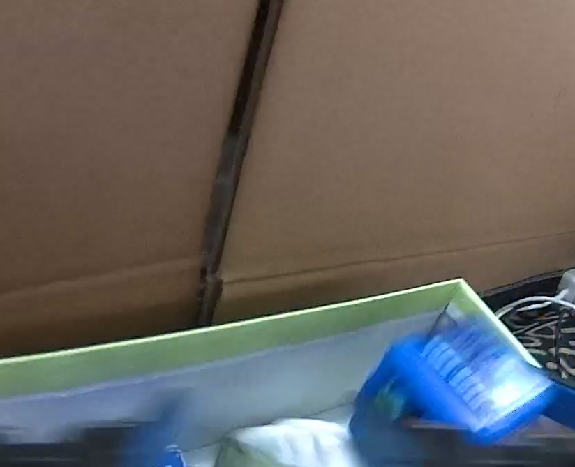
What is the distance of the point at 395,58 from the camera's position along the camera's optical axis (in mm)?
199

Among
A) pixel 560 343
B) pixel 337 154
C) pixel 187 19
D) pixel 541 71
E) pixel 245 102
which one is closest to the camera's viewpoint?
pixel 187 19

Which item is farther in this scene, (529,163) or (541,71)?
(529,163)

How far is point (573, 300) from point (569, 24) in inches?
12.59

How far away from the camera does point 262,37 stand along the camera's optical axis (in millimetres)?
164

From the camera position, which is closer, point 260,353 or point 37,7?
point 37,7

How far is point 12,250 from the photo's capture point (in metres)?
0.155

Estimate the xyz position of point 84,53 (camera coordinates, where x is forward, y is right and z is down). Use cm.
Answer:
(13.5, -5.8, -5.3)

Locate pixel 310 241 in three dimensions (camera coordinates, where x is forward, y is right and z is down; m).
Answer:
(0.234, 0.010, 0.003)

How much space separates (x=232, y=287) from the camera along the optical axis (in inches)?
8.81

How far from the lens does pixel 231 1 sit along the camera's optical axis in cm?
15.1

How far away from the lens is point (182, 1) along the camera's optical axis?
143 millimetres

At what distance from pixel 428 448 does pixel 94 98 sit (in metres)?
0.130

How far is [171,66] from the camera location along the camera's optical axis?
154 mm

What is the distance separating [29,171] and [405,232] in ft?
0.627

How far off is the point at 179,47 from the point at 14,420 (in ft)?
0.432

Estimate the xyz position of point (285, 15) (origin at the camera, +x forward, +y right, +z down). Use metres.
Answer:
(0.163, 0.000, -0.073)

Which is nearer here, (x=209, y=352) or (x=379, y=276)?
(x=209, y=352)

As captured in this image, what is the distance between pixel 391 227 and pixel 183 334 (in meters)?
0.134

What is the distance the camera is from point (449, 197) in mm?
279

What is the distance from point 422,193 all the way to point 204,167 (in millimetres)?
127

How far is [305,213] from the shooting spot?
0.727 ft

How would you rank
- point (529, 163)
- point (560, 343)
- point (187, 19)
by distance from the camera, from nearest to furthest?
point (187, 19), point (529, 163), point (560, 343)
